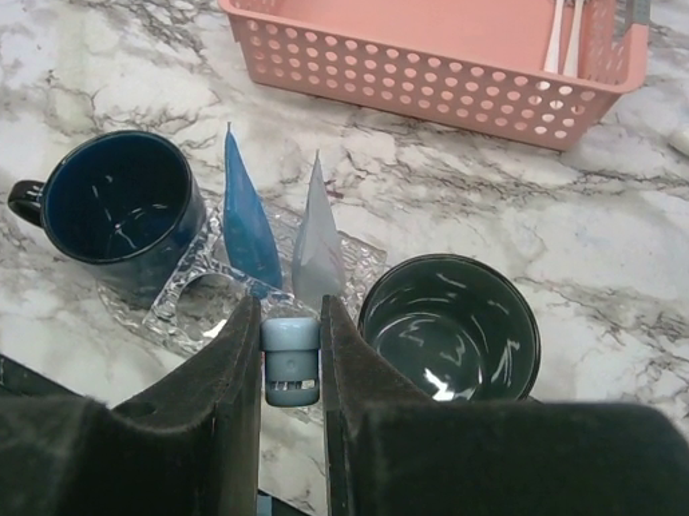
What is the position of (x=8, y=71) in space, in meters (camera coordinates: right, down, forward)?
(-0.299, -0.166, 0.443)

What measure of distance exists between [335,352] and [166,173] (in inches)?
10.68

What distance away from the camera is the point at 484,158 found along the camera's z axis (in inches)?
16.33

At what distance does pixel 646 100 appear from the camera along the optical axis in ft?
1.443

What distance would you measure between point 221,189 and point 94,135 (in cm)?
12.2

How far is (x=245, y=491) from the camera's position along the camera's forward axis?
9.0cm

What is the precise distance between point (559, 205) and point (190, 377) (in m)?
0.368

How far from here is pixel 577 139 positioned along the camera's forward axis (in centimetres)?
40.0

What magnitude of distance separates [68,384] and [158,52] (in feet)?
0.953

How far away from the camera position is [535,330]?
0.267 m

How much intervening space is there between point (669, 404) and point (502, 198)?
0.174 meters

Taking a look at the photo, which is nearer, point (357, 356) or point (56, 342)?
point (357, 356)

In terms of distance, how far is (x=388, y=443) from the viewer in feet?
0.109

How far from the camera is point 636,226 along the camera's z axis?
0.394 meters

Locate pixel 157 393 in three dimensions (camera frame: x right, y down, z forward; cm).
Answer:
(-3.0, 2.2, 8.2)

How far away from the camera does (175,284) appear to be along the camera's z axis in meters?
0.281

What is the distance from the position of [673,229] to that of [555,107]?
128mm

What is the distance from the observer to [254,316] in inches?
5.07

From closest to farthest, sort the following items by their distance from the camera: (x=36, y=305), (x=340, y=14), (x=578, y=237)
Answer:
(x=36, y=305), (x=578, y=237), (x=340, y=14)

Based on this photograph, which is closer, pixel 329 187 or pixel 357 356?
pixel 357 356

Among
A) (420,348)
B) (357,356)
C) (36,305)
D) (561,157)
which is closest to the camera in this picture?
(357,356)

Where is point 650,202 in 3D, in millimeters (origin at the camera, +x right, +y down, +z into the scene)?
(230, -42, 402)

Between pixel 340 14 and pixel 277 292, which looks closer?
pixel 277 292
